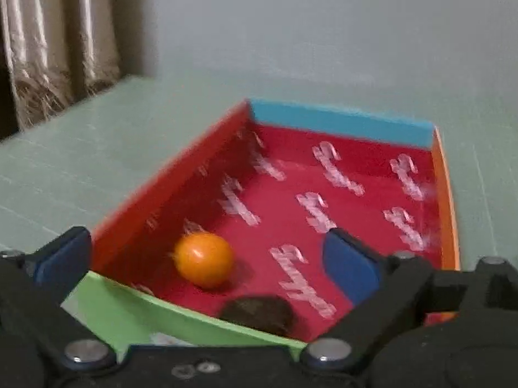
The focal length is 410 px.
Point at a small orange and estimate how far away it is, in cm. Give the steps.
Pixel: (202, 255)
Endpoints: (178, 243), (230, 274)
Size in the image = sqrt((230 - 178)^2 + (274 - 243)^2) = 61 px
Physical size: about 3.4 cm
Distance = focal length * physical size / size in the image = 410 * 3.4 / 61 = 22.9 cm
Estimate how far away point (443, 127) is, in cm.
43.8
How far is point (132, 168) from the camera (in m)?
0.37
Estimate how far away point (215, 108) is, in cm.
51.4
